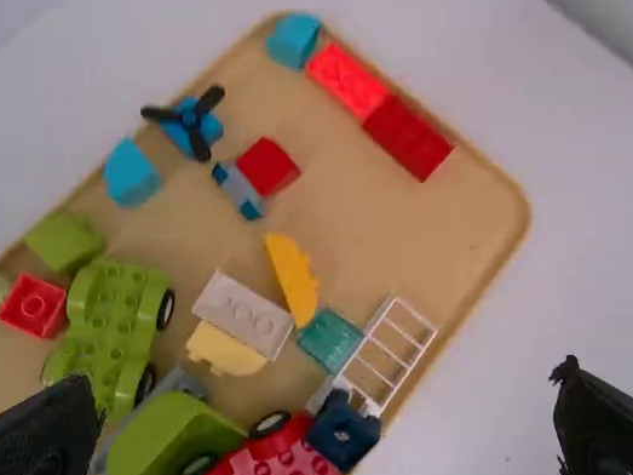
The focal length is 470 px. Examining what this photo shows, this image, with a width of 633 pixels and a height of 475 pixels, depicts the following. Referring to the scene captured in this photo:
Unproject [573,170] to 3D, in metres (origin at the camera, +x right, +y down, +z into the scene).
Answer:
(0.214, -0.056, 0.386)

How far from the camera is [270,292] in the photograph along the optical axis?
33.6 cm

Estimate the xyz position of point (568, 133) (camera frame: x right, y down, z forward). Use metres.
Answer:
(0.214, -0.088, 0.393)

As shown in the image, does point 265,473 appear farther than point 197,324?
No

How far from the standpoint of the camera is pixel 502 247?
1.185ft

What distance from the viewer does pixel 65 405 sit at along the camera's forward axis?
8.5 cm

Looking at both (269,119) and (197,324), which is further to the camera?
(269,119)

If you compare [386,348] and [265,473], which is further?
[386,348]

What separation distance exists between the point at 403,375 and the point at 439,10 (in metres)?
0.309

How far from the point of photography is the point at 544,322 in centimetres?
35.5

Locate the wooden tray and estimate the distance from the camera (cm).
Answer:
[436, 234], 35.8 cm

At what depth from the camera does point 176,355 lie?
320 mm

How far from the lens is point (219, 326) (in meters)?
0.314

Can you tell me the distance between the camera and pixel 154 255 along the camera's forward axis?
334 millimetres

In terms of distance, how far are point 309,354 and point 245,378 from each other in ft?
0.157

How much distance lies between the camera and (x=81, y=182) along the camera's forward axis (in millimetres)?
331

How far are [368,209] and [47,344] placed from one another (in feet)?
0.783

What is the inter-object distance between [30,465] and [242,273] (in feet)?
0.858
